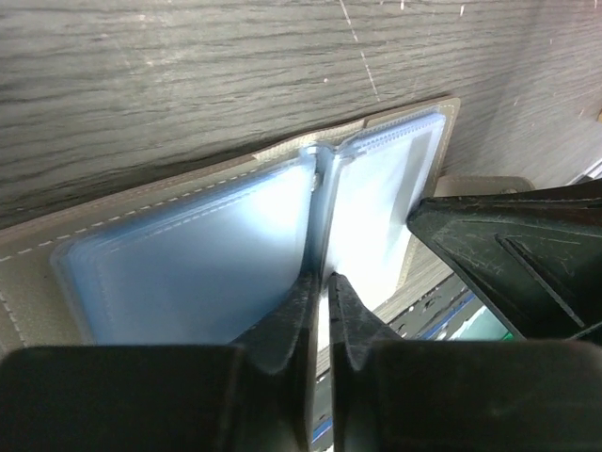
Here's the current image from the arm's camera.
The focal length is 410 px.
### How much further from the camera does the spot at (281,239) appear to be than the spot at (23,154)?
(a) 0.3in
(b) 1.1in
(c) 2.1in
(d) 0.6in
(c) 2.1in

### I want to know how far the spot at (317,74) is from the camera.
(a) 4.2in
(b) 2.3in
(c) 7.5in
(a) 4.2in

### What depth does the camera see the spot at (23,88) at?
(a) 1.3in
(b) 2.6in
(b) 2.6in

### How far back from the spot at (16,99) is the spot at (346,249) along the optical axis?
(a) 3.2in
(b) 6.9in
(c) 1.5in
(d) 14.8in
(a) 3.2in

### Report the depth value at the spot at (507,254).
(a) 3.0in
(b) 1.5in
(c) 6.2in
(c) 6.2in

